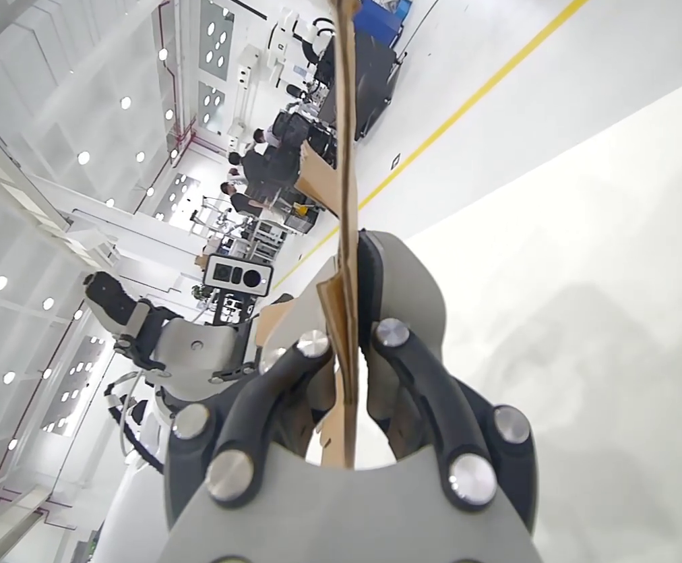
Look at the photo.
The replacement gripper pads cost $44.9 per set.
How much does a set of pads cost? A set of pads costs $44.9.
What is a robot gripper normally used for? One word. Grasping
Need depth of the point seen at (347, 147) from the camera. 0.09 m
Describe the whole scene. A grey and black gripper holds a piece of brown cardboard above a white surface in a large, bright indoor space. Another robot arm, several people and assorted equipment are visible in the background, along with a yellow line on the floor. The view is tilted, so the ceiling lights appear on the left.
Depth of point (110, 150) from the viewer? 5.57 m
How far away from the viewer does point (654, 350) sit? 0.17 m
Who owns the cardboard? Can't tell from the photo.
